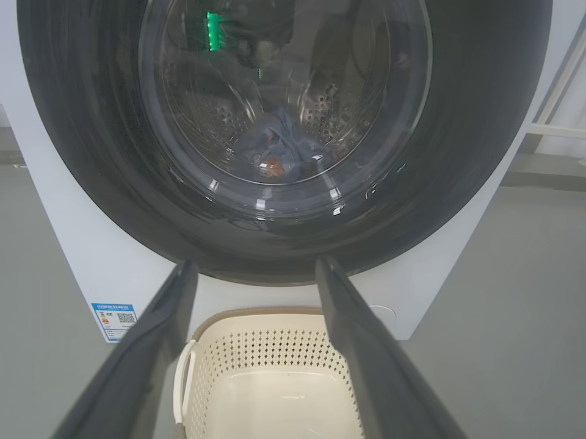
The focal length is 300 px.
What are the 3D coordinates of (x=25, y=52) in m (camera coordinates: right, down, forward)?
(-0.213, -0.135, 0.207)

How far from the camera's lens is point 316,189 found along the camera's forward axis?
14.52 inches

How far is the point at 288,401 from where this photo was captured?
475mm

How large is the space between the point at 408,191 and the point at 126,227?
31.6 cm

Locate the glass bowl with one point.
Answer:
(283, 91)

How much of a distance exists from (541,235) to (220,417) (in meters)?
1.01

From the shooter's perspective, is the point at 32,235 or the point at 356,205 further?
the point at 32,235

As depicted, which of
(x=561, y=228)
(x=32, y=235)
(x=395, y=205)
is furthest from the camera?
(x=561, y=228)

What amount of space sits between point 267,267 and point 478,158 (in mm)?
256

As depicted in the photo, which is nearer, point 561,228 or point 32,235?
point 32,235

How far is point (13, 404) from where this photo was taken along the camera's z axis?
15.75 inches

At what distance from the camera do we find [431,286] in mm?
483

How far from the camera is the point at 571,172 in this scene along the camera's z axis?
3.862ft

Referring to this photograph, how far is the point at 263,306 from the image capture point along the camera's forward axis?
0.46 meters

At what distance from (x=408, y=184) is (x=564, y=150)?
1354 mm

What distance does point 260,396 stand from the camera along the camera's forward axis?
1.562ft

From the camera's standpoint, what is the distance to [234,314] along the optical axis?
441 millimetres

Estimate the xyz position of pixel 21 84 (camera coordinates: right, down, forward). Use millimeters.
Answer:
(-256, -128, 245)
